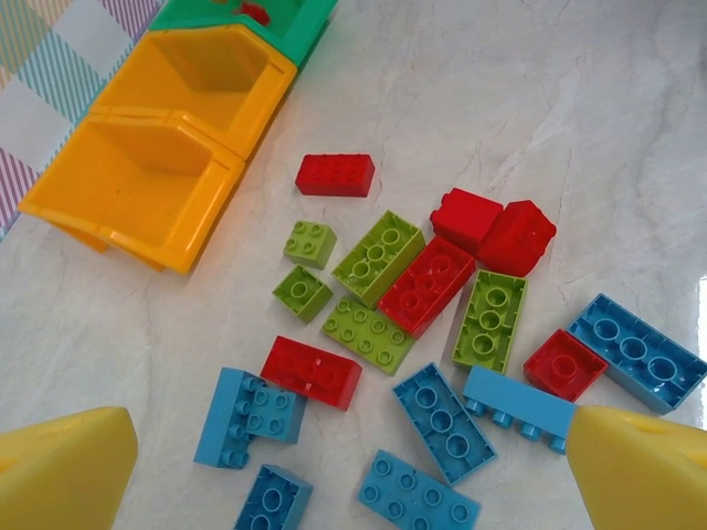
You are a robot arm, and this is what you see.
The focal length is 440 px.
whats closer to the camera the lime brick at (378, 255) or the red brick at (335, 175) the lime brick
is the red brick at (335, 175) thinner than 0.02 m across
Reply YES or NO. NO
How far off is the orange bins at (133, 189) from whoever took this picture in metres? 0.478 m
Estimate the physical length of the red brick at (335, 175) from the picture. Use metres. 0.068 m
